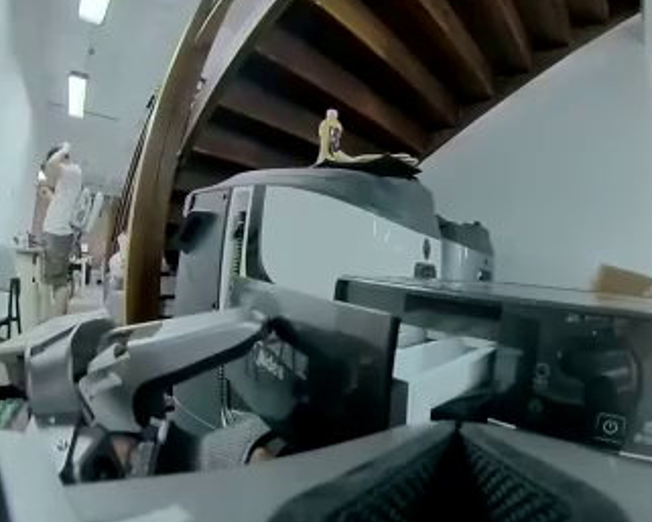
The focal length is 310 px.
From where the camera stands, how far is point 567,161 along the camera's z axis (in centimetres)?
117.8

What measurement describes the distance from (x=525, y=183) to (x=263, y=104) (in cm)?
134.1

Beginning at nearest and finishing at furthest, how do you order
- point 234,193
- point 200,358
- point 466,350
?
point 200,358 < point 466,350 < point 234,193

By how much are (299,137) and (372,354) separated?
1.561 m

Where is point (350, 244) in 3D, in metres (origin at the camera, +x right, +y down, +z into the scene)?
(0.045, -0.031, 0.600)

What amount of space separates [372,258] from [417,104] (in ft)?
4.304

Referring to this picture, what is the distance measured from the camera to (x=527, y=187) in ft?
4.355

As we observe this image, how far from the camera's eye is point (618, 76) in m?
0.983

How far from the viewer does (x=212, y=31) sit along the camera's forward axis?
137.2 cm

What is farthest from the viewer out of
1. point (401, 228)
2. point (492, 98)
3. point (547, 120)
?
point (492, 98)

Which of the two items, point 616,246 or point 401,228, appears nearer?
point 401,228

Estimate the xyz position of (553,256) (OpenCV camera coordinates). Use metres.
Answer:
(1.077, -0.030, 1.202)

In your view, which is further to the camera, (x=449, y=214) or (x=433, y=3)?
(x=449, y=214)

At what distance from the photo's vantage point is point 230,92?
4.258 ft

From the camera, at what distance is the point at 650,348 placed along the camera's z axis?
0.104m

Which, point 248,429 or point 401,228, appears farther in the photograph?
point 401,228

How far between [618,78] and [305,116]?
1.680m

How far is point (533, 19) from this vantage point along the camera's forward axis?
109.2cm

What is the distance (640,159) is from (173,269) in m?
2.446

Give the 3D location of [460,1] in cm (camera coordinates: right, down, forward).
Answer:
(46.9, -117.1, 105.0)

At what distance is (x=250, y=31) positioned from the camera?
41.12 inches

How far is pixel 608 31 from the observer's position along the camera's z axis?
989 millimetres

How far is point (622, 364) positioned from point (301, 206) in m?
0.581
